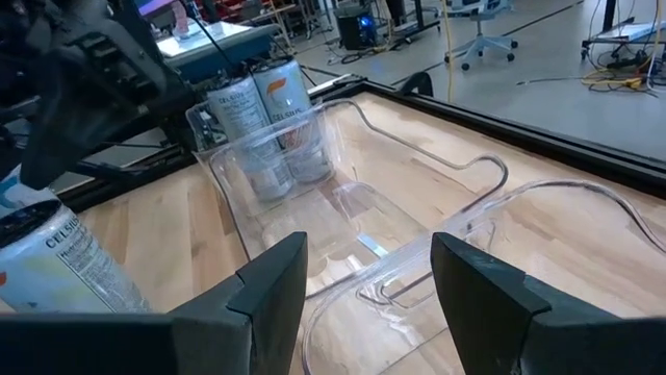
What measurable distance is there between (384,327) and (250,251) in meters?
0.18

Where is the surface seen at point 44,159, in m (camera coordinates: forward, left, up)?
(0.192, 0.168, 0.018)

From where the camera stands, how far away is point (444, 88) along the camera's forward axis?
299.8 cm

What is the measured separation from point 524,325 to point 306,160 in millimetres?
382

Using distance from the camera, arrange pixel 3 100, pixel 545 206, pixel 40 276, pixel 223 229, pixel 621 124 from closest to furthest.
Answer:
pixel 40 276 < pixel 3 100 < pixel 545 206 < pixel 223 229 < pixel 621 124

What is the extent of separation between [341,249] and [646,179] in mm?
279

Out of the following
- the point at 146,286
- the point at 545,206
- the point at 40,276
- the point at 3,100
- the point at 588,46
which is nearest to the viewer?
the point at 40,276

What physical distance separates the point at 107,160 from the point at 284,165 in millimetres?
616

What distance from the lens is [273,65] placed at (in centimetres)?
39.4

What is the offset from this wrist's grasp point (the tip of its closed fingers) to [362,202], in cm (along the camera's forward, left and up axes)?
(29.0, -1.9, 0.4)

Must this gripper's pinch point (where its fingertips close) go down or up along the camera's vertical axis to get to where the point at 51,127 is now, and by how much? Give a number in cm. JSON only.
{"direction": "up", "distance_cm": 5.5}

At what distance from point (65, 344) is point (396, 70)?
3899 mm

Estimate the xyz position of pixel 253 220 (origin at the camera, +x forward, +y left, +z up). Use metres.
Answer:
(0.430, 0.106, -0.038)

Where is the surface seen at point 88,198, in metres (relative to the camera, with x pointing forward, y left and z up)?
(0.608, 0.451, -0.014)

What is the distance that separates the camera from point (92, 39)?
0.661 feet

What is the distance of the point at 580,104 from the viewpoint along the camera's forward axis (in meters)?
2.18

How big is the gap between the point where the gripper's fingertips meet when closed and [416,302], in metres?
0.18

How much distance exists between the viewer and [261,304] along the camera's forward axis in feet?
0.22

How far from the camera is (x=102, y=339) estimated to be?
0.114 feet

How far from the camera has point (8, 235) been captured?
199 millimetres

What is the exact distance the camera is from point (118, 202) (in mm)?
602

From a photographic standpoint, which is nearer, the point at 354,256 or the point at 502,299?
the point at 502,299

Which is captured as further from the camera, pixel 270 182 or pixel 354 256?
pixel 270 182

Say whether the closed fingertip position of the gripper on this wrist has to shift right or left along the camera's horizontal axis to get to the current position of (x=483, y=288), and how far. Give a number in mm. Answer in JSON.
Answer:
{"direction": "right", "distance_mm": 23}

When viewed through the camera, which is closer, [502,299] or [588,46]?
[502,299]

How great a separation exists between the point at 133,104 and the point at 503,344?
252 millimetres

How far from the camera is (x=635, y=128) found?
1.82m
